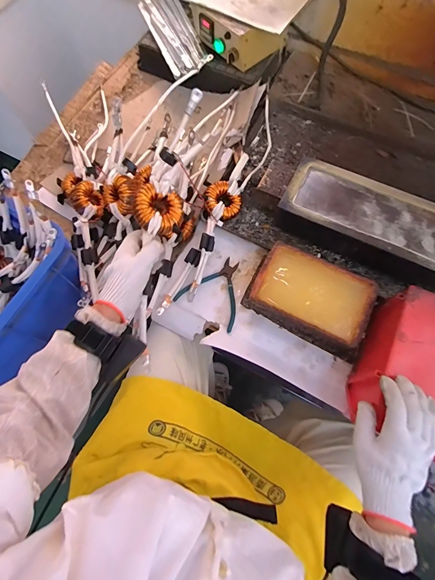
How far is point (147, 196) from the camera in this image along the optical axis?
0.489 m

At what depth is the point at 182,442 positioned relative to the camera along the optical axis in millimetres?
572

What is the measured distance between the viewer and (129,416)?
1.824 feet

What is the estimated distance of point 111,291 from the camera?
43.8 centimetres

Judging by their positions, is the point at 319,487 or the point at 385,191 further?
the point at 385,191

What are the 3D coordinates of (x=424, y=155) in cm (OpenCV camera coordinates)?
(49.4, -32.1, 75.1)

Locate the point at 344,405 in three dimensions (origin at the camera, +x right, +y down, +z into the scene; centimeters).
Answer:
(21.9, 20.0, 54.1)

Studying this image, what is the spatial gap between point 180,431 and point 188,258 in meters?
0.329

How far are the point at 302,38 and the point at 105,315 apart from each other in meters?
0.944

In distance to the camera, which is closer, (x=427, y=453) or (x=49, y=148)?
(x=427, y=453)

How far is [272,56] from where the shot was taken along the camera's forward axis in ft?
2.681

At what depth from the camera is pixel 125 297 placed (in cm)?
44.0

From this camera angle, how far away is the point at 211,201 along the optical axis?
0.638 m

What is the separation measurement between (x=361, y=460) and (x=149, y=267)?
381mm

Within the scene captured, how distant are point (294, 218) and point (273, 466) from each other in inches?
19.21

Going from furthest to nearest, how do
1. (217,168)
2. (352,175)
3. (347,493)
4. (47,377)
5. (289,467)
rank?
(217,168) → (352,175) → (289,467) → (347,493) → (47,377)

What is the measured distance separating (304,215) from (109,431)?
0.525 meters

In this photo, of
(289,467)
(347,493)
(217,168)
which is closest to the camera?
(347,493)

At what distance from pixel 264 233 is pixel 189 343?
28.0cm

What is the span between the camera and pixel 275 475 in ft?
1.855

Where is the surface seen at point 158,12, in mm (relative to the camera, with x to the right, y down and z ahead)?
(-161, -756, 854)

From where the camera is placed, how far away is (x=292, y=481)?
551 millimetres
